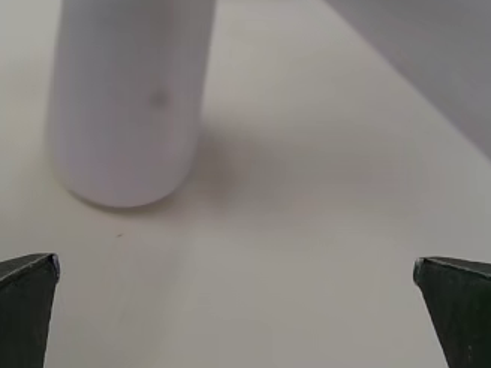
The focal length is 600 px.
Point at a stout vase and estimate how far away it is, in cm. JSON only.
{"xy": [129, 50], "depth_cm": 23.3}
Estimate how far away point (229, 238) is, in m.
0.32
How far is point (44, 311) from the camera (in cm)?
9.7
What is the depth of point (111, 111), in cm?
25.8
